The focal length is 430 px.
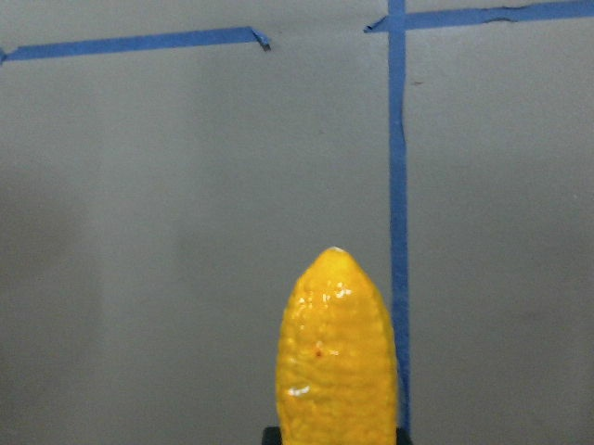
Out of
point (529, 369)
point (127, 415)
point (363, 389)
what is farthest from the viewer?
point (127, 415)

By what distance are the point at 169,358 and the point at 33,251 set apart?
0.393 ft

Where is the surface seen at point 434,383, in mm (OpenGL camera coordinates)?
(79, -94, -247)

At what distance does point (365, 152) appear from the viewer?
0.852ft

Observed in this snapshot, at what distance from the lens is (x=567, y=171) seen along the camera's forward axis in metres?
0.242

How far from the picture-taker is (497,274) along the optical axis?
24.5 cm

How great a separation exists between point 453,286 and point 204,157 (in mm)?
172

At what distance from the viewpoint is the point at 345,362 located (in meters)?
0.130

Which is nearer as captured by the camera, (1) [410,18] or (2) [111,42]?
(1) [410,18]

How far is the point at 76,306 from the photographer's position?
28.5 cm

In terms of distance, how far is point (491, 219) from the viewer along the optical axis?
0.247 metres

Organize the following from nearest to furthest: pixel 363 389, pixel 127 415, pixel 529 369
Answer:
1. pixel 363 389
2. pixel 529 369
3. pixel 127 415

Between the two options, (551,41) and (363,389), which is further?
(551,41)

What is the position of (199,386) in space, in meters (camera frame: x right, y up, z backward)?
(-0.062, -0.104, -0.270)

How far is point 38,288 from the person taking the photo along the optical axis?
29.0 centimetres

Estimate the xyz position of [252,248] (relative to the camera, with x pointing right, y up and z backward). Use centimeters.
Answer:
(-2.8, -1.7, -26.8)

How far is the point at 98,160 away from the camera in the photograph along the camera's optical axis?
11.30 inches

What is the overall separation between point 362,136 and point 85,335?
0.221m

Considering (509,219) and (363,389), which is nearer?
(363,389)

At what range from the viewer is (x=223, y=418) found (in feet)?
0.875

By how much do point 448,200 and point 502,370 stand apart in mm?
101

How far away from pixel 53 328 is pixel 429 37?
0.305 meters

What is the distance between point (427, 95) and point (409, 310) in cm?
12.7
